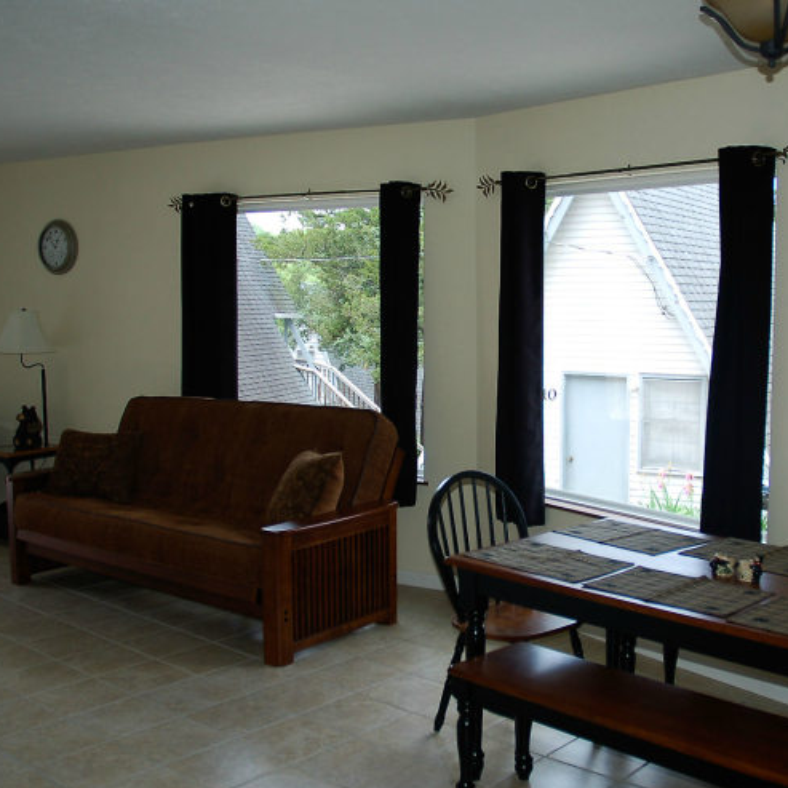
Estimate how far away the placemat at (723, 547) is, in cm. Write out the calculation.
Edges: (681, 551), (781, 547)
Physical size ≈ 31.9 cm
Apparent size = √((781 − 681)² + (551 − 547)²) = 100 px
Focal length ≈ 890 px
Distance = focal length × physical size / apparent size = 890 × 31.9 / 100 = 283.9 cm
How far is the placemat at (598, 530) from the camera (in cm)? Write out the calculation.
Edges: (553, 530), (644, 528)
Physical size ≈ 31.8 cm
Apparent size = √((644 − 553)² + (530 − 528)²) = 91 px
Distance = focal length × physical size / apparent size = 890 × 31.8 / 91 = 311.0 cm
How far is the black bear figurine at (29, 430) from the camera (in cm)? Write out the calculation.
Edges: (27, 405), (27, 450)
Physical size ≈ 29.4 cm
Apparent size = 450 − 405 = 45 px
Distance = focal length × physical size / apparent size = 890 × 29.4 / 45 = 581.5 cm
